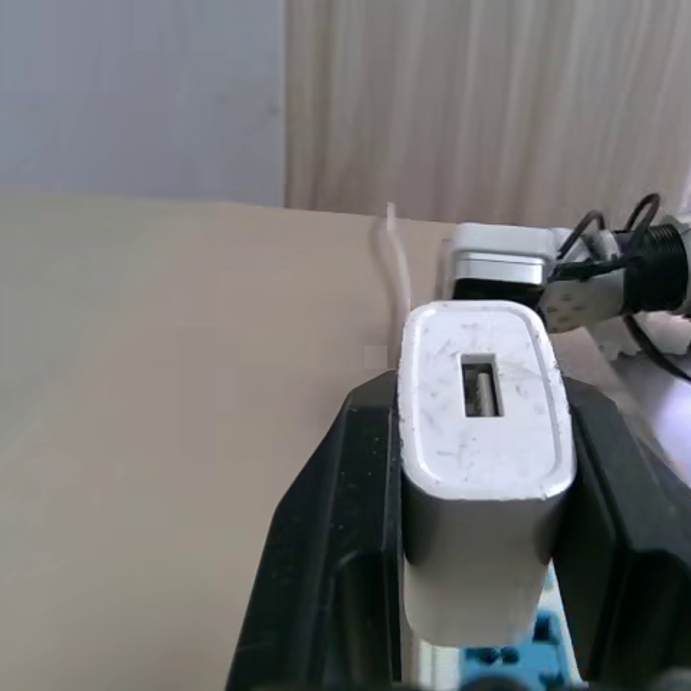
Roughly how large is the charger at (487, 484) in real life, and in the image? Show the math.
Real span ≈ 5.7 cm
Opposite edges: (483, 301), (492, 643)
Apparent span = √((492 - 483)² + (643 - 301)²) = 342 px
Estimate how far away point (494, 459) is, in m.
0.071
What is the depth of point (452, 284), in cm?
34.1
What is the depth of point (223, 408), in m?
0.350
